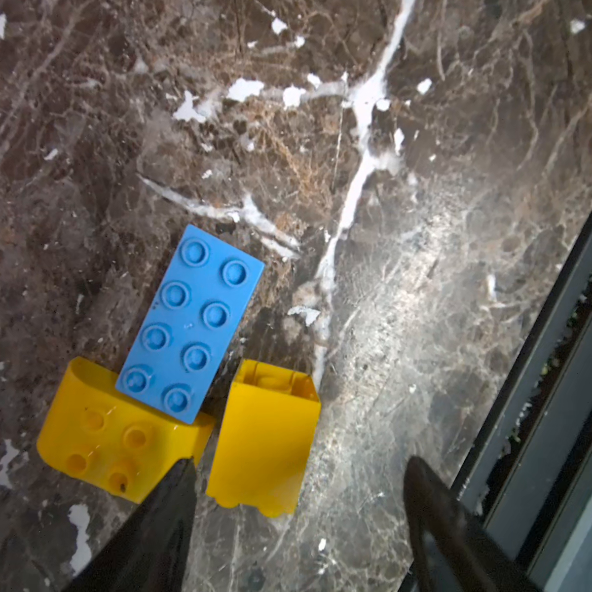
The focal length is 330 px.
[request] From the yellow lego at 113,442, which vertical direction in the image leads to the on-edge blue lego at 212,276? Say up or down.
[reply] Up
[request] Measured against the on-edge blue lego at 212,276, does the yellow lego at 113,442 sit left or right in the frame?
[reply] Left
